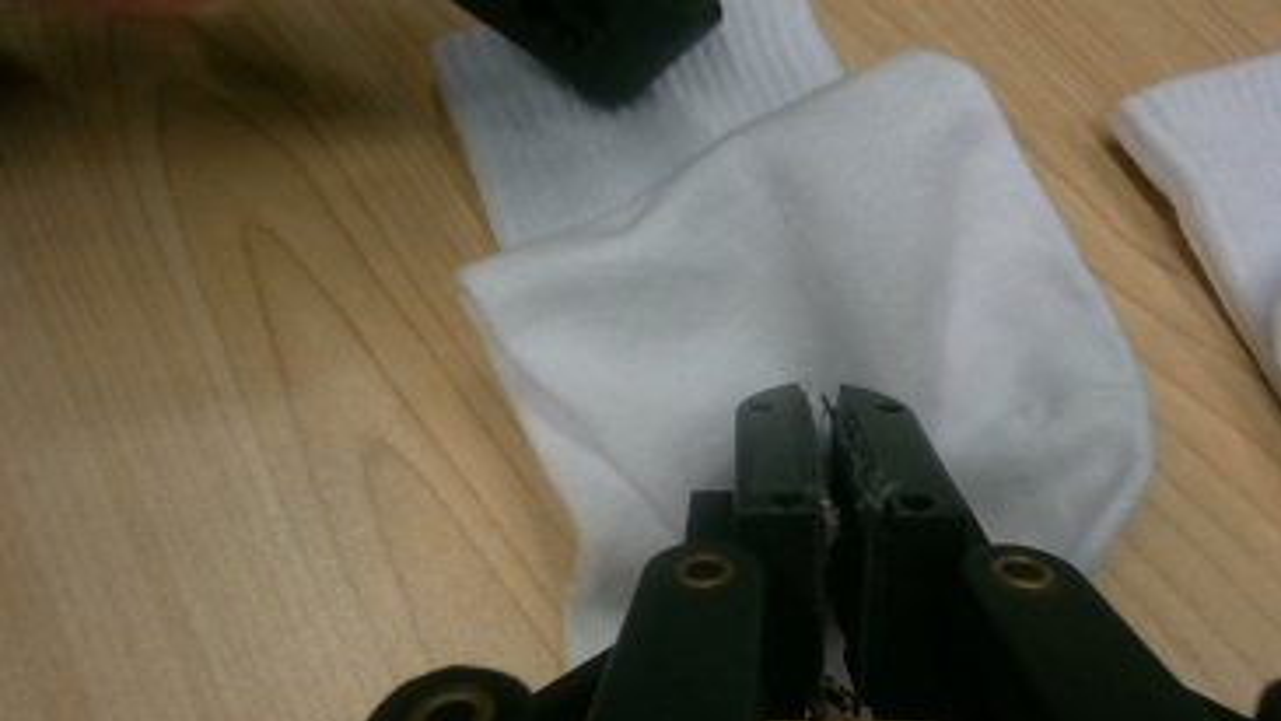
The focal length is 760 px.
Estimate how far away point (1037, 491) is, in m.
0.093
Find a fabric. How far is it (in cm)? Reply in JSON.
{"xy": [848, 253], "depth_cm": 9.8}
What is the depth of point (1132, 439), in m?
0.094
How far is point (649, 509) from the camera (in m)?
0.091
